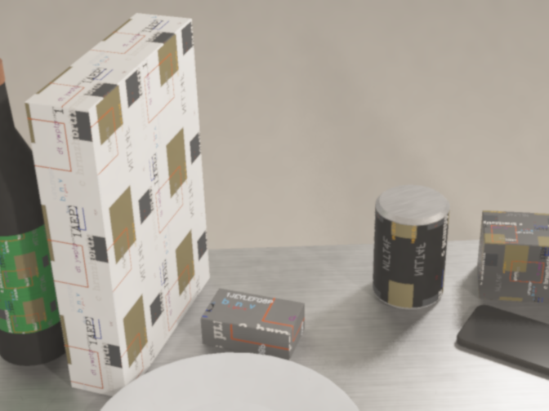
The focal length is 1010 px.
quick q: the spot at pixel column 429, row 388 under 50 inches from the cam? Yes or no?
Answer: yes
Next: the spot at pixel column 14, row 320 or the spot at pixel column 20, row 123, which is closer to the camera?
Answer: the spot at pixel column 14, row 320
I want to know how far the spot at pixel column 350, row 188 is from the camera.
Answer: 97.0 inches
Find the distance between the spot at pixel column 244, row 369 and the camera.
Answer: 37.3 inches
Next, the distance between the bottle at column 10, row 227 and the box at column 539, row 258.
Answer: 20.3 inches
How far away does the bottle at column 10, row 227 sit from the point where this was shot?
Answer: 35.3 inches
farther from camera: the spot at pixel column 483, row 307 than the spot at pixel column 32, row 178? Yes or no?
Answer: yes
In this picture, how far from the camera is the can at column 410, row 246?
Answer: 39.3 inches
